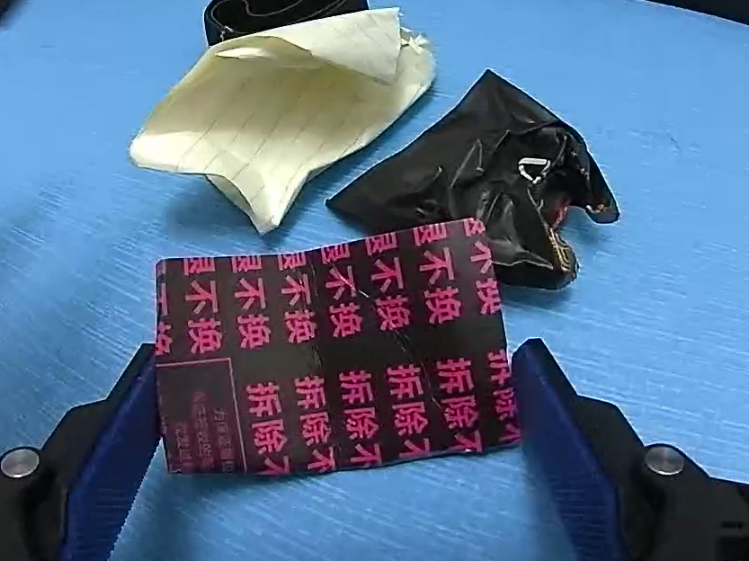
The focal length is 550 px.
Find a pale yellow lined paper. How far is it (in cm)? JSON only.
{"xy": [276, 120], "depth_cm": 15.3}
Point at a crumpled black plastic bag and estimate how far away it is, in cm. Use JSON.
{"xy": [476, 173], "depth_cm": 13.3}
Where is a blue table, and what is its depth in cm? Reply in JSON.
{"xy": [746, 253], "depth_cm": 12.3}
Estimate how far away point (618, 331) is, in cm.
12.0
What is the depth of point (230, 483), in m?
0.116
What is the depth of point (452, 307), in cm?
11.5
